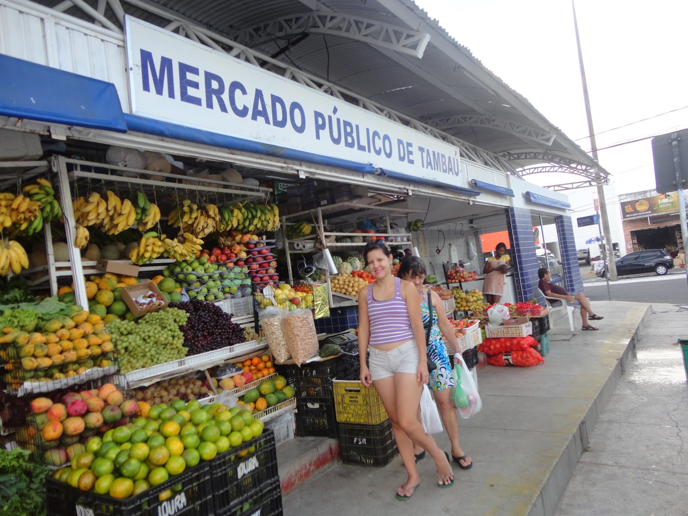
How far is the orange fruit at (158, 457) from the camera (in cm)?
268.6
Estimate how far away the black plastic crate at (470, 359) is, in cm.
569.9
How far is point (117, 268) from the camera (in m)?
4.156
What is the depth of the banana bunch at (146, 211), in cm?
447.7
